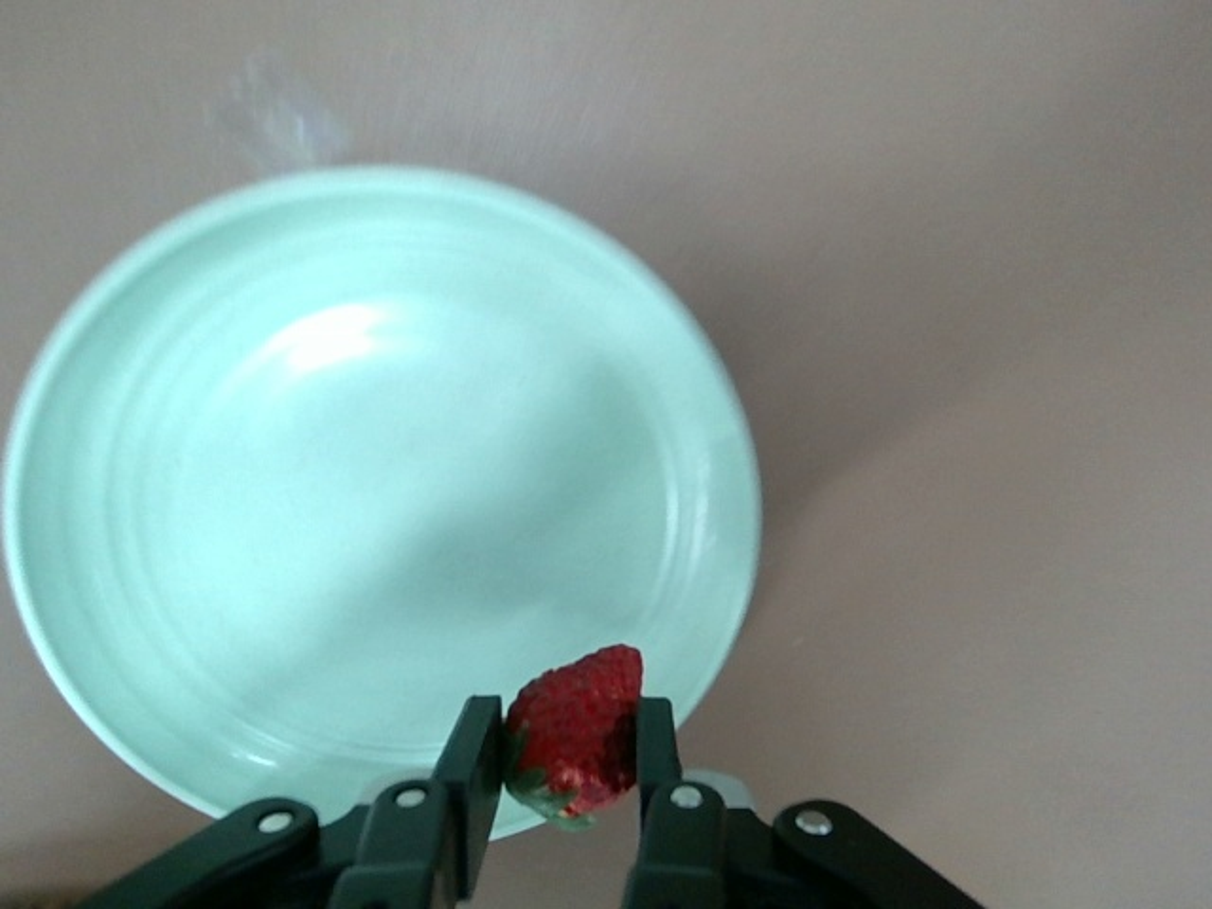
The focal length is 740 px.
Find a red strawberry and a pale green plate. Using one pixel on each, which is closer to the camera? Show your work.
Red strawberry: at (576, 730), depth ≈ 15.1 cm
Pale green plate: at (379, 472), depth ≈ 21.4 cm
Depths: 15.1 < 21.4
Answer: red strawberry
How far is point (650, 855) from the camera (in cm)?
9.8
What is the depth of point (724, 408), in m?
0.208
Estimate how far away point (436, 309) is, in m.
0.205
